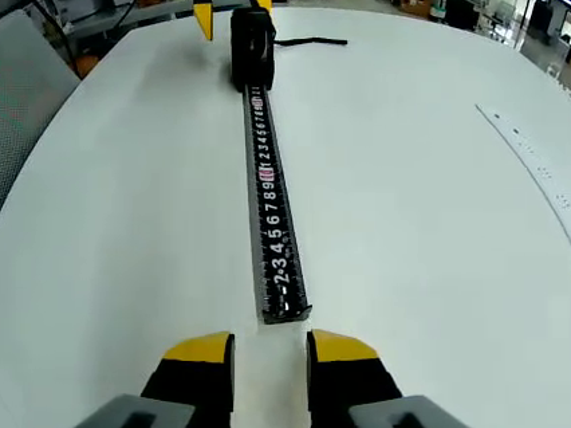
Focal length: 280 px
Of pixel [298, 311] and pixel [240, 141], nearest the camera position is pixel [298, 311].
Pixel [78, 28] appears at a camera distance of 76.2 centimetres.
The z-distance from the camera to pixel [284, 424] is 11.4 centimetres.
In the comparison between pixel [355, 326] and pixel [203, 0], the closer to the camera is pixel [355, 326].
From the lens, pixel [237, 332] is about 14.3 centimetres away.
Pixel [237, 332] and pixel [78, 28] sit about 134.4 centimetres from each other.
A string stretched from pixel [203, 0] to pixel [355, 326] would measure 36.6 centimetres.
